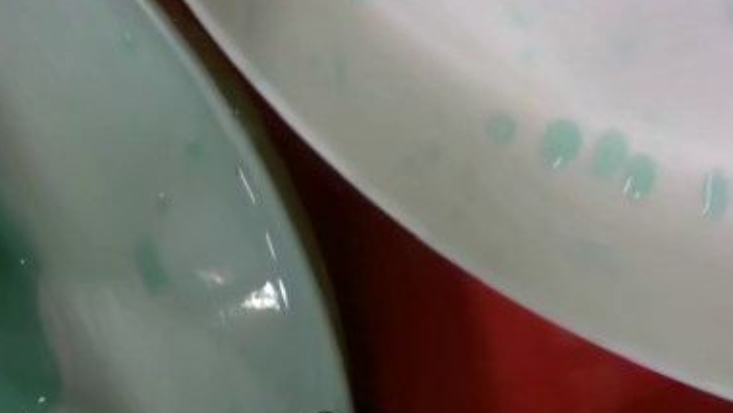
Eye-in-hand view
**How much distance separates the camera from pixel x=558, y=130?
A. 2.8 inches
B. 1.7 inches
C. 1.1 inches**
A

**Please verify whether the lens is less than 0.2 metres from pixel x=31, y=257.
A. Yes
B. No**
A

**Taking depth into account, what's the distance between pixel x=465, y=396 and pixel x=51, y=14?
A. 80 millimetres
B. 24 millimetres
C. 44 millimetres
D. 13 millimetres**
A

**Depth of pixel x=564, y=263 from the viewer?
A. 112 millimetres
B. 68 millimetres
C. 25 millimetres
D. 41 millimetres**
B

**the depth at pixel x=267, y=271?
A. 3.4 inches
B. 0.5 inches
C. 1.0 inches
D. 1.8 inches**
A

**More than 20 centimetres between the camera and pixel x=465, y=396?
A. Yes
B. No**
B

